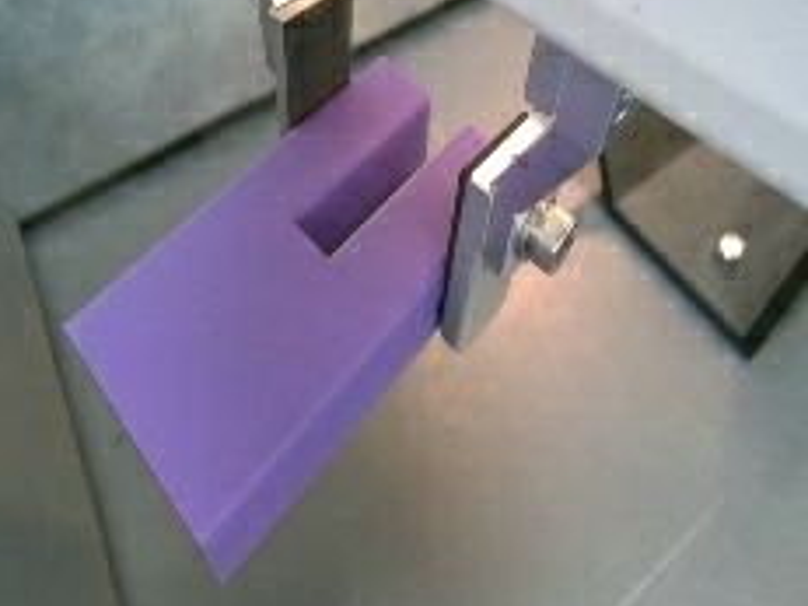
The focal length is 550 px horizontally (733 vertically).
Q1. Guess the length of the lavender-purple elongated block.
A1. 10.4 centimetres

